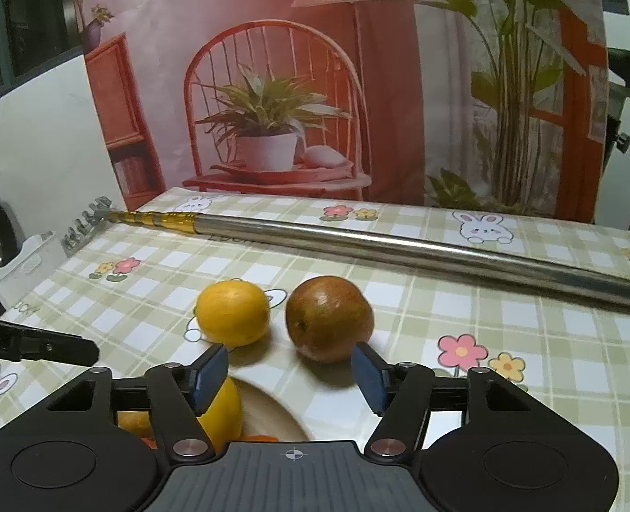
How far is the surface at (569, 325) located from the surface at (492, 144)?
~43.3 centimeters
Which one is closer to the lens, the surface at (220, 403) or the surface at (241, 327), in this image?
the surface at (220, 403)
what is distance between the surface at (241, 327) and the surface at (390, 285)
~15.2 centimeters
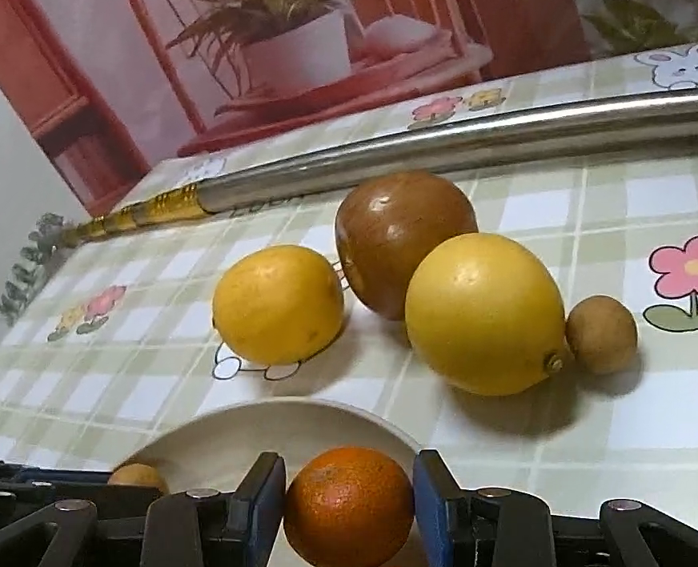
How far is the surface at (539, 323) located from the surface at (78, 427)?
~28.4 centimeters
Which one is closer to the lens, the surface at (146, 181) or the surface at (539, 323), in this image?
the surface at (539, 323)
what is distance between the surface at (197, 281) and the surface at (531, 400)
~26.8 centimeters
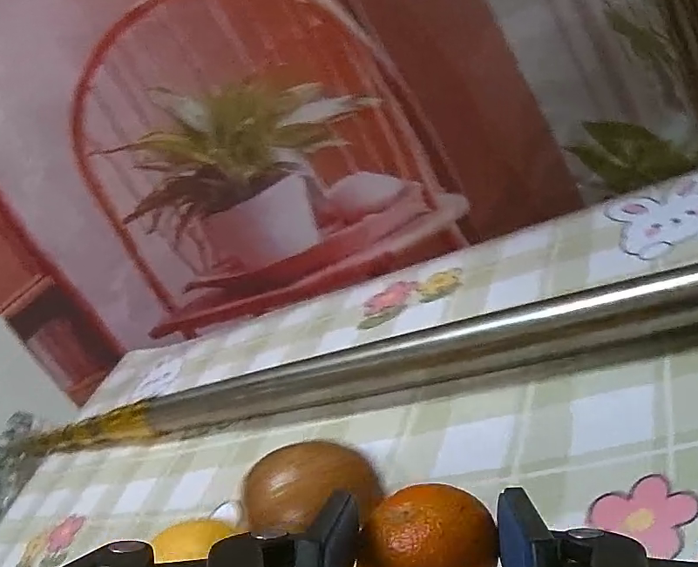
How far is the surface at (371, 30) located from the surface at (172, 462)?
~42.8 centimeters
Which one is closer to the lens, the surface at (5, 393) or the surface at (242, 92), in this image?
the surface at (242, 92)
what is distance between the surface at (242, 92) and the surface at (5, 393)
~107.2 centimeters
